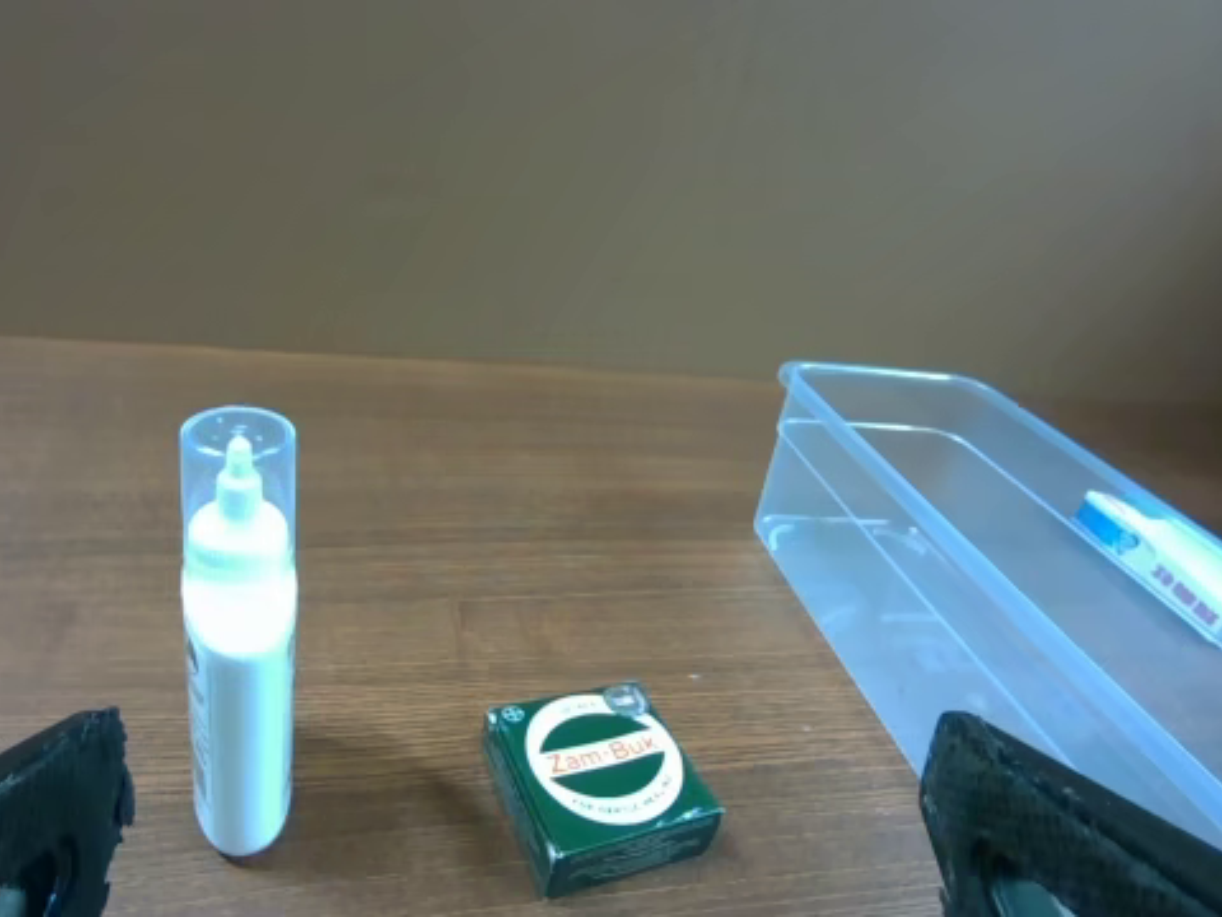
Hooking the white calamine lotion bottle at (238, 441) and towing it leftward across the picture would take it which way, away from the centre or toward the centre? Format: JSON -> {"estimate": "away from the centre"}
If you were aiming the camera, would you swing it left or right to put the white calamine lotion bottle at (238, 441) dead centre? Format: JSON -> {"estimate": "left"}
